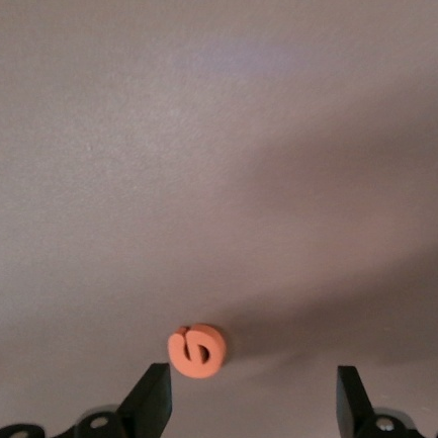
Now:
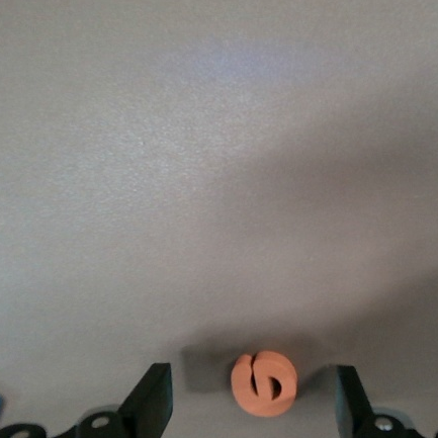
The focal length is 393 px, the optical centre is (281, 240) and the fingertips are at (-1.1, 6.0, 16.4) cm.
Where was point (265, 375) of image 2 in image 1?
[195, 344]
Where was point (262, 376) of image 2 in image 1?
[193, 345]
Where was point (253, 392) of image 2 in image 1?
[186, 358]
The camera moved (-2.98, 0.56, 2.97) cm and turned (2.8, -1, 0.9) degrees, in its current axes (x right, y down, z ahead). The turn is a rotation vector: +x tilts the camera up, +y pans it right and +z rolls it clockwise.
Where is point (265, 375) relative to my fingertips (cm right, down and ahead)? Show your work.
Same point in image 1: (195, 344)
Lens distortion: small
Corrected for the turn = (195, 344) rotated by (-2.8, 1, -0.9) degrees = (203, 366)
Shift in x = 203 − 265 = -62 px
Pixels from centre = 203 − 281 = -78 px
Depth = (focal length × move right − pixels from centre × move ahead) ÷ shift = (393 × (-2.98) − (-78) × 2.97) ÷ (-62) = (-1171.14 − (-231.66)) ÷ (-62) = -939.48 ÷ (-62) = 15.2 cm
Right of the camera = (x − centre x) × depth ÷ focal length = (265 − 281) × 15.2 ÷ 393 = -0.6 cm
Down from the camera = (y − centre y) × depth ÷ focal length = (375 − 240) × 15.2 ÷ 393 = 5.2 cm
From the fingertips = (right, down, depth) − fingertips = (-0.6, 5.2, 15.2) − (-1.1, 6.0, 16.4) = (0.5, -0.8, -1.2) cm
Is that point where the fingertips would close? yes
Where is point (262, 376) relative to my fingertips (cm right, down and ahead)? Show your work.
Same point in image 1: (193, 345)
Lens distortion: small
Corrected for the turn = (193, 345) rotated by (-2.8, 1, -0.9) degrees = (201, 367)
Shift in x = 201 − 262 = -61 px
Pixels from centre = 201 − 281 = -80 px
Depth = (focal length × move right − pixels from centre × move ahead) ÷ shift = (393 × (-2.98) − (-80) × 2.97) ÷ (-61) = (-1171.14 − (-237.6)) ÷ (-61) = -933.54 ÷ (-61) = 15.3 cm
Right of the camera = (x − centre x) × depth ÷ focal length = (262 − 281) × 15.3 ÷ 393 = -0.7 cm
Down from the camera = (y − centre y) × depth ÷ focal length = (376 − 240) × 15.3 ÷ 393 = 5.3 cm
From the fingertips = (right, down, depth) − fingertips = (-0.7, 5.3, 15.3) − (-1.1, 6.0, 16.4) = (0.4, -0.7, -1.1) cm
Is that point where the fingertips would close? yes
